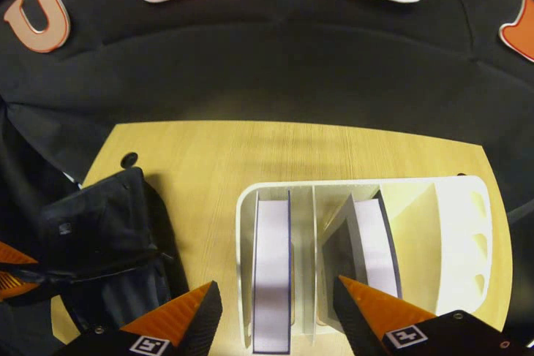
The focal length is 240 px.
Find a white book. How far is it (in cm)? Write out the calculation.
Pixel: (273, 210)
Edge pixels: (253, 273), (291, 274)
Apparent size = sqrt((291 - 253)^2 + (274 - 273)^2) = 38 px
Physical size: about 3.0 cm
Depth = focal length * physical size / apparent size = 240 * 3.0 / 38 = 18.9 cm
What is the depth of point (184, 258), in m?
0.40
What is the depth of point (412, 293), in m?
0.27
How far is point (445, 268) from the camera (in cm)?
20.7
